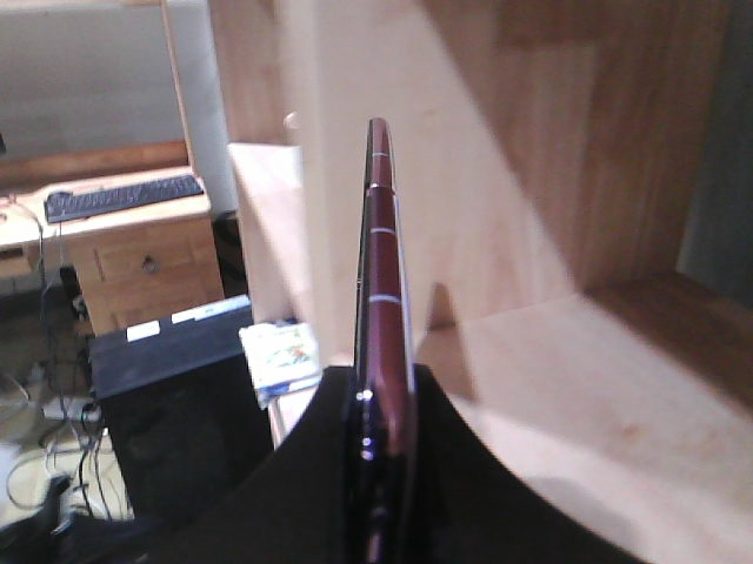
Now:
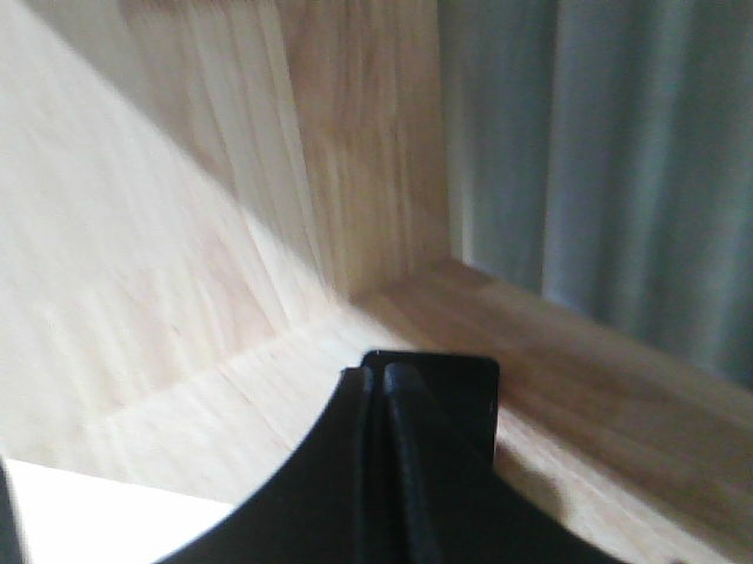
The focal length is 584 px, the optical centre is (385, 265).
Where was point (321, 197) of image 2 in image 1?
[585, 201]
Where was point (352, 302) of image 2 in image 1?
[586, 291]
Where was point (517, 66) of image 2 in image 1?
out of view
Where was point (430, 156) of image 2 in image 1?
[681, 179]
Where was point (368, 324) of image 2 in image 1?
[601, 312]
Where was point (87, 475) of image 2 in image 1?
hidden
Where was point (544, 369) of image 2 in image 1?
out of view
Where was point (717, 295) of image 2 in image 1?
out of view
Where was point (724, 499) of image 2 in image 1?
out of view
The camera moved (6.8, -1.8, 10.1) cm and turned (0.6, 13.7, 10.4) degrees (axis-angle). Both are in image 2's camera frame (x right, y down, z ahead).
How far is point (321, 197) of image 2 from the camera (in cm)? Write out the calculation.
Match in image 1: (585, 201)
Lens distortion: small
With the camera's turn undone = (585, 201) rotated by (-0.6, -13.7, -10.4) degrees = (425, 189)
Parallax in x = 425 - 321 = 104 px
Pixels from centre = 425 - 385 = 40 px
Depth = (focal length × move right - pixels from centre × move ahead) / parallax = (584 × 6.8 - 40 × 10.1) / 104 = (3971.2 - 404) / 104 = 3567.2 / 104 = 34.3 cm
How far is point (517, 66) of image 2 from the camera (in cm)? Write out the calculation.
Match in image 1: out of view, so can't triangulate
Estimated depth ≈ 41.6 cm
